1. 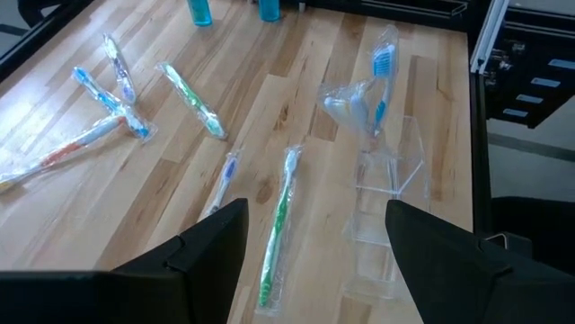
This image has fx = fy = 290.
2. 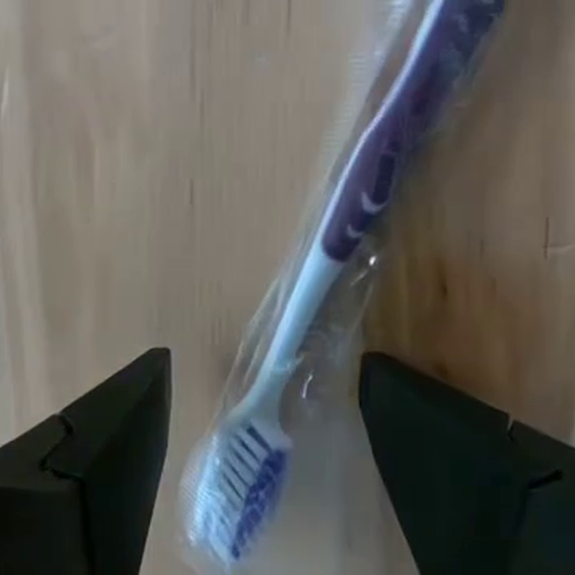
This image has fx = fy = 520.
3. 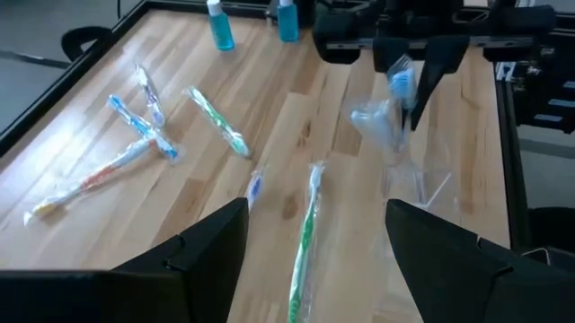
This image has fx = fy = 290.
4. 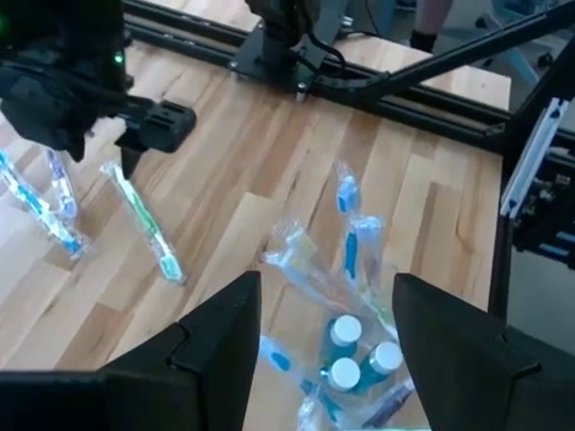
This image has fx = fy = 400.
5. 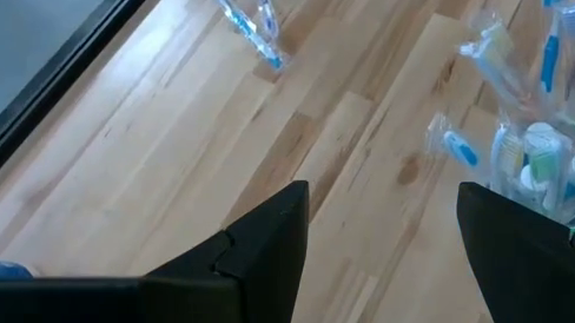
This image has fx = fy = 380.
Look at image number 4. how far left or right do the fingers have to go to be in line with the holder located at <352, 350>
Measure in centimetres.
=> 4.2 centimeters to the right.
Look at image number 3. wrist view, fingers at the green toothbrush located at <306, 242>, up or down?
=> Down.
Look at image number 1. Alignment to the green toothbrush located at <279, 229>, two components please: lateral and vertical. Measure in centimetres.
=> 2.2 centimeters to the left / 13.0 centimeters down.
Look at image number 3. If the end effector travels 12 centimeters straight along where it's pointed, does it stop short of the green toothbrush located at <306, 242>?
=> Yes.
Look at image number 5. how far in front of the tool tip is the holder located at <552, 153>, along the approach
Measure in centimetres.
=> 9.8 centimeters.
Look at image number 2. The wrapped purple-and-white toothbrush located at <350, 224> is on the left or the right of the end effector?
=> Right.
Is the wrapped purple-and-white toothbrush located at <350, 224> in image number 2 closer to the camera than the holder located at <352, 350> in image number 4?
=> Yes.
